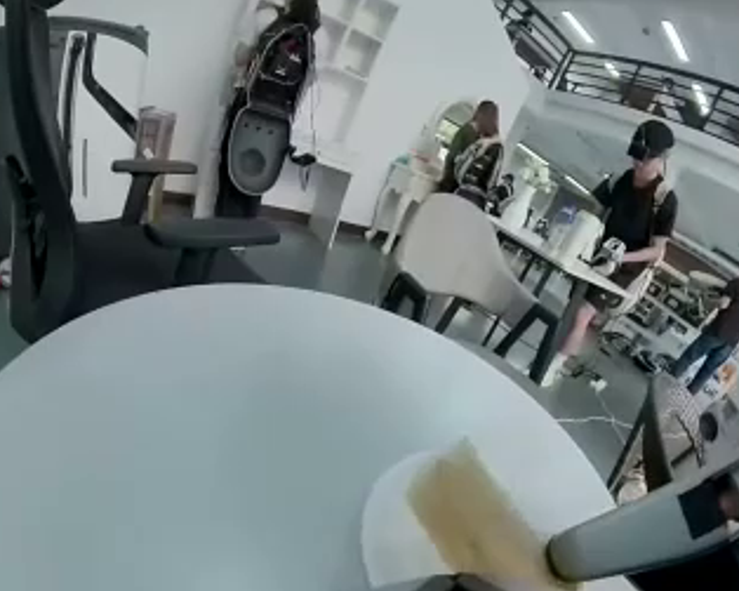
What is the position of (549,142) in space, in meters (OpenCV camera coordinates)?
(2.673, -2.562, 5.280)

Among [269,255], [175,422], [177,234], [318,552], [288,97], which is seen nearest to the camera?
[318,552]

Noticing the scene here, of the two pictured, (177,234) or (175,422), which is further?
(177,234)

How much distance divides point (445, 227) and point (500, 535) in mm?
906

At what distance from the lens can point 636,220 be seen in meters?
1.621

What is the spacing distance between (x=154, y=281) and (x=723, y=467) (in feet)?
3.301

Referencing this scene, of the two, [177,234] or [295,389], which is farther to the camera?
[177,234]

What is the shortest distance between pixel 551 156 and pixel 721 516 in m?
6.248

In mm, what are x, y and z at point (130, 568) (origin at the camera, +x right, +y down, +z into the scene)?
(-135, 129, 140)

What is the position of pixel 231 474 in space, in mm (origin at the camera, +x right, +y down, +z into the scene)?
(-92, 108, 207)

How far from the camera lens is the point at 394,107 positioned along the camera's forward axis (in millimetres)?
3114

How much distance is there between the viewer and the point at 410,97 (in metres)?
3.139

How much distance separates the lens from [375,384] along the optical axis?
1.039 ft

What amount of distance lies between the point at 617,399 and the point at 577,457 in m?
2.811

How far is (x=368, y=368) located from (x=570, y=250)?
3.766ft

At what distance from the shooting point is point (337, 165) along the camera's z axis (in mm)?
2739

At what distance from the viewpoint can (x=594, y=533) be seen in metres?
0.109

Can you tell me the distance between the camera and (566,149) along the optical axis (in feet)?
16.610

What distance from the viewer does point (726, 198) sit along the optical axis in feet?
10.742

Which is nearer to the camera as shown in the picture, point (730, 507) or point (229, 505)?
point (730, 507)

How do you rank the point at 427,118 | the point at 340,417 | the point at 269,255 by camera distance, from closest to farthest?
the point at 340,417, the point at 269,255, the point at 427,118

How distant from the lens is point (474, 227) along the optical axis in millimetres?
1018
